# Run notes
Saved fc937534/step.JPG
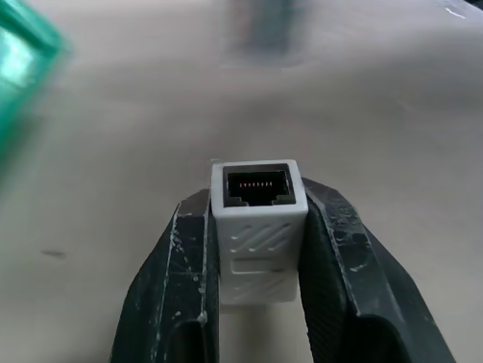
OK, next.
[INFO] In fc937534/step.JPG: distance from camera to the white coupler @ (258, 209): 0.08 m
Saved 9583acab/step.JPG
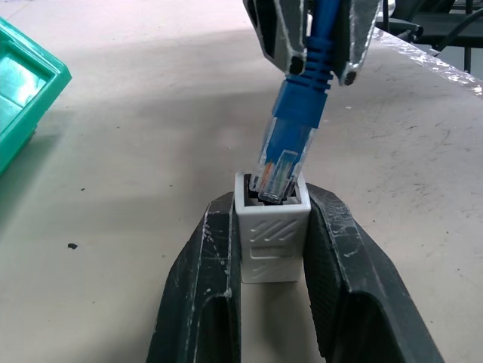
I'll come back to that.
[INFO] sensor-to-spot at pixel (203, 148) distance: 0.14 m
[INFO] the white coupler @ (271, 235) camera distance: 0.08 m
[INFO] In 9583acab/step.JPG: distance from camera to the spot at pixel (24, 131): 0.13 m
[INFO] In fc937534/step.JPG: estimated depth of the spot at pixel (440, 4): 0.26 m
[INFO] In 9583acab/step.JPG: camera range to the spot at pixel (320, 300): 0.07 m
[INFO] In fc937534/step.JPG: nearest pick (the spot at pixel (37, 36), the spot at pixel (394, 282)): The spot at pixel (394, 282)
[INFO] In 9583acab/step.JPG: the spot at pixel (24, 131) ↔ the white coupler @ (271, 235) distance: 0.12 m
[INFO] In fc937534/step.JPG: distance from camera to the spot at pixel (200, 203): 0.08 m
